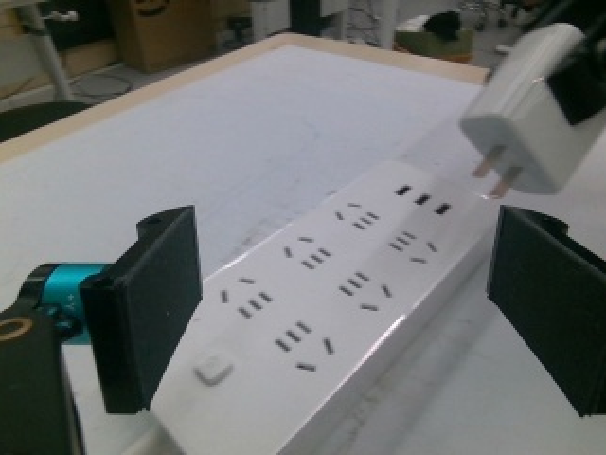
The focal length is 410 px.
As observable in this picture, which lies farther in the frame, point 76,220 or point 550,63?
point 76,220

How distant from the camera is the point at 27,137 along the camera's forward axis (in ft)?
1.298

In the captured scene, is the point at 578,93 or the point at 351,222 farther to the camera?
the point at 351,222

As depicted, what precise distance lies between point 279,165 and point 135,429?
0.221 m

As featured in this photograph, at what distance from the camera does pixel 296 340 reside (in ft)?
0.582

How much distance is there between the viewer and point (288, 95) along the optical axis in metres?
0.455

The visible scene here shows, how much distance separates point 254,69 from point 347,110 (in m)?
0.170

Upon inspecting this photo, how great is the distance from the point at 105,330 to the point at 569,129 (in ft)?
0.566

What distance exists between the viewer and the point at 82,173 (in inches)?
13.38

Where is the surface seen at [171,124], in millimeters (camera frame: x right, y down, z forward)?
(-129, -102, 406)

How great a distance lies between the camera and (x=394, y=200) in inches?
10.00

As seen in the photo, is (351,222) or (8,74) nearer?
(351,222)

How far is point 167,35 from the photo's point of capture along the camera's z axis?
7.757 ft

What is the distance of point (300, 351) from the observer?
173 mm

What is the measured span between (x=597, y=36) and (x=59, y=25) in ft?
8.724

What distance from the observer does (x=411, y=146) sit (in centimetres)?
36.5

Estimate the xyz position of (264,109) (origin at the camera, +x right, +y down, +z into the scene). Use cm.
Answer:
(-4.0, -12.4, 43.0)
